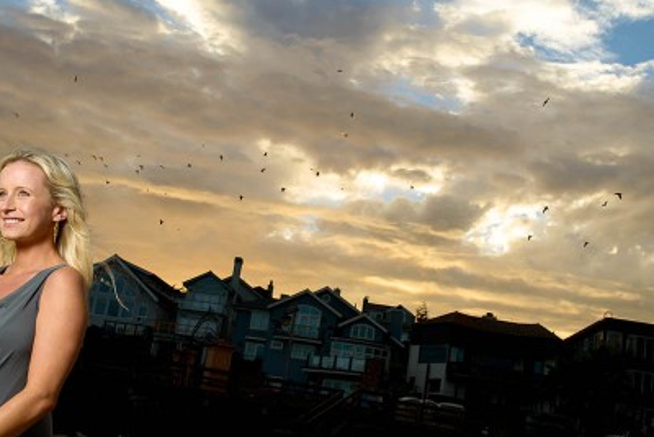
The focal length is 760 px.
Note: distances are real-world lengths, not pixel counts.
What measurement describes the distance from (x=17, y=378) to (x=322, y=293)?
5102 cm

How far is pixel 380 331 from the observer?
5415 cm

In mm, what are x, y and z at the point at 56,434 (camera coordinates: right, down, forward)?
(-7515, 6038, 21759)

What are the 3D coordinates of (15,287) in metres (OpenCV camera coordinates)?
(-1.54, 0.34, 3.85)

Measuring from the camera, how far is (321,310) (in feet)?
176

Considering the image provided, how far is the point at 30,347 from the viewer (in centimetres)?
362

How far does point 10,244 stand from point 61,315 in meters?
0.71

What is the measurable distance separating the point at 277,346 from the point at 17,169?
50.4 metres

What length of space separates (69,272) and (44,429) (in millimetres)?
805

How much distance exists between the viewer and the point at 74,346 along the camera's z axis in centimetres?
363

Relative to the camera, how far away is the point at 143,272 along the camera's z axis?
55326 millimetres

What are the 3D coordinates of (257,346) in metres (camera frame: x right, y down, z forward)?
(-4.79, 8.97, 53.70)

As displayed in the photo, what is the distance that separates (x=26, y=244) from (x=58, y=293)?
494 millimetres

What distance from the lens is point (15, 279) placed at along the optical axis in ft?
12.8

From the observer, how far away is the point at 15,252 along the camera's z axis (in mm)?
4038

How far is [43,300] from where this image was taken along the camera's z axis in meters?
3.63

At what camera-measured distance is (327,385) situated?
172ft
